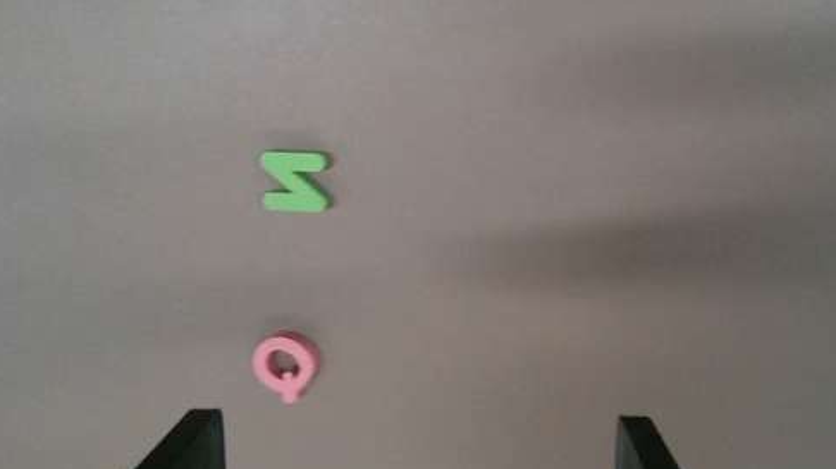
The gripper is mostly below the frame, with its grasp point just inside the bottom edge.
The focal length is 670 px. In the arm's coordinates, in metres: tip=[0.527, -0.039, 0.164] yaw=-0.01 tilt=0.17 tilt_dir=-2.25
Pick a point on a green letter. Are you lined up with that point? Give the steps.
Green letter: at (298, 184)
Going straight down, the gripper lands at: (478, 246)
Error right in the picture ~ -0.087 m
Error up in the picture ~ 0.032 m
Picture right, in the arm's axes = (cos(yaw), sin(yaw)) = (cos(-0.01), sin(-0.01)) = (1.000, -0.010)
Picture up, in the arm's axes = (-sin(yaw), cos(yaw)) = (0.010, 1.000)
Move = error right * picture right + error up * picture up = -0.087 * (1.000, -0.010) + 0.032 * (0.010, 1.000) = (-0.087, 0.033) m
New position = tip + move = (0.527, -0.039) + (-0.087, 0.033) = (0.440, -0.006) m
Distance to move = sqrt((-0.087)**2 + 0.033**2) = 0.093 m
Lined up (within 0.02 m)? 0.093 >= 0.02, so no
